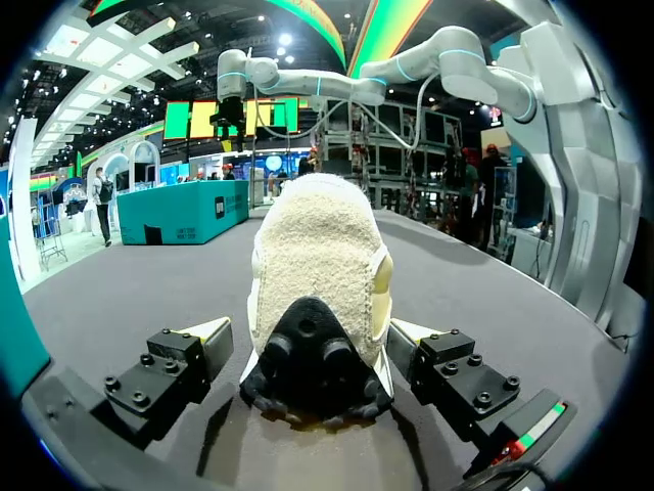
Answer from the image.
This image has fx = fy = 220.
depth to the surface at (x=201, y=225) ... 420 millimetres
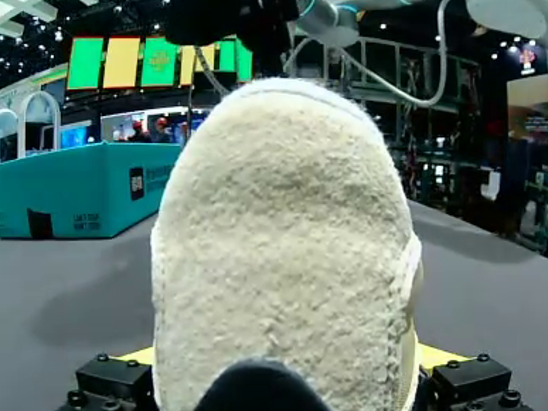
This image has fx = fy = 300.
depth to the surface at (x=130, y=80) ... 4413 millimetres
